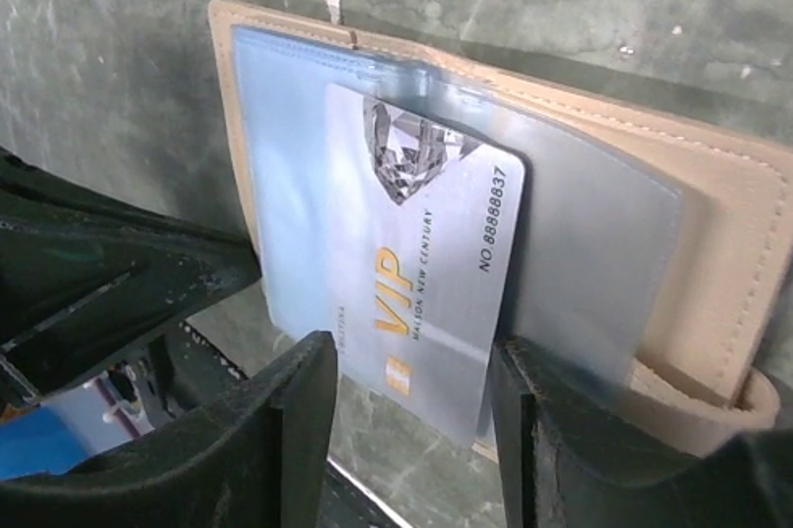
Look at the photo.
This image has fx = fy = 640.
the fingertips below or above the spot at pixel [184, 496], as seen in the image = above
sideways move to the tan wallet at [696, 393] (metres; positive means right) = 0.052
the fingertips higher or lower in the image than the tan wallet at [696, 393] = higher
